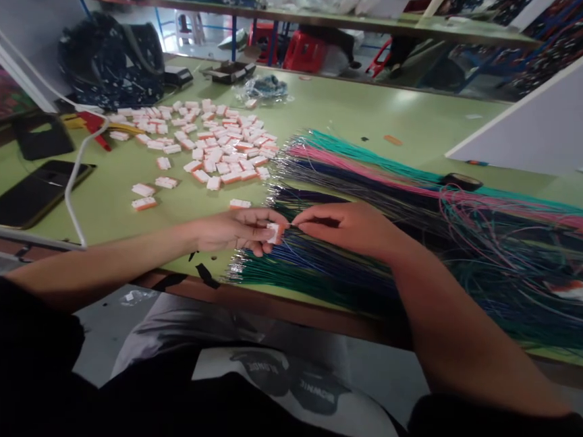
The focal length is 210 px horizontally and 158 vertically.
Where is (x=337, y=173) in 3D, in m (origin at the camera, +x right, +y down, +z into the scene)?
(0.081, -0.109, 0.414)

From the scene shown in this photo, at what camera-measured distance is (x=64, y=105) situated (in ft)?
1.211

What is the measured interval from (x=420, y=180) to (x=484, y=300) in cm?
27.1

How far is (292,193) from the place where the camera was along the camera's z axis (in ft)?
1.168

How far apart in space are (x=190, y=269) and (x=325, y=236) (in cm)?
17.6

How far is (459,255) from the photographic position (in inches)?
13.58

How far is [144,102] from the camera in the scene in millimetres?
425

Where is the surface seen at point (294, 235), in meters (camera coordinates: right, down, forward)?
(0.002, 0.033, 0.320)

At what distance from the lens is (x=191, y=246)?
238 mm

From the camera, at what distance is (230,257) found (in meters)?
0.278

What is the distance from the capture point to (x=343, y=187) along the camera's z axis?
40.1 cm

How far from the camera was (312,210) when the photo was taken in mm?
240

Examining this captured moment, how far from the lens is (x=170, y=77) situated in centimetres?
48.9

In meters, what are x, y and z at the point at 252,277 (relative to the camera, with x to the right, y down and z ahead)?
(-0.051, 0.100, 0.272)
